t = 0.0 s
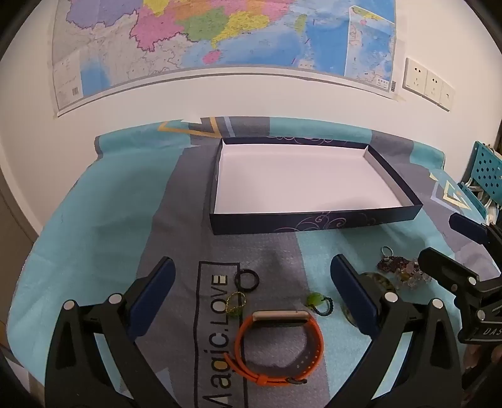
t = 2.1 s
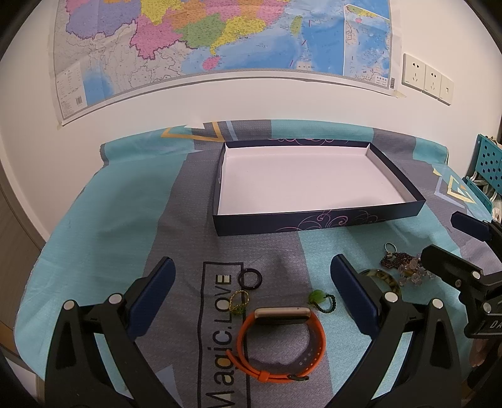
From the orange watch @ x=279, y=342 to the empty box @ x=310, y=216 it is 13 cm.
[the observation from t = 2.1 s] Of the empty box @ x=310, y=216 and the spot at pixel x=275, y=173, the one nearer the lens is the empty box @ x=310, y=216.
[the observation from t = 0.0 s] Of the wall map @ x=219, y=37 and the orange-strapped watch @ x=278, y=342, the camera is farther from the wall map.
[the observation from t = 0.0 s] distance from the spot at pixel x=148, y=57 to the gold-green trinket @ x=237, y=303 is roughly 46 cm
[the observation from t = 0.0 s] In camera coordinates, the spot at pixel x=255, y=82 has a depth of 33 cm.
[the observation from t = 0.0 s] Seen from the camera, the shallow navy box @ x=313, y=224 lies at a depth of 20 cm.
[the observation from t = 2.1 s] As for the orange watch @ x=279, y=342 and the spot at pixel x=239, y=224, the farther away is the spot at pixel x=239, y=224.
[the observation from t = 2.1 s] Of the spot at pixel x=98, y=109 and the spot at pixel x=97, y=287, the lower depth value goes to the spot at pixel x=97, y=287.
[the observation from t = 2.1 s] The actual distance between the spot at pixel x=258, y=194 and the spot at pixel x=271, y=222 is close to 7 cm.
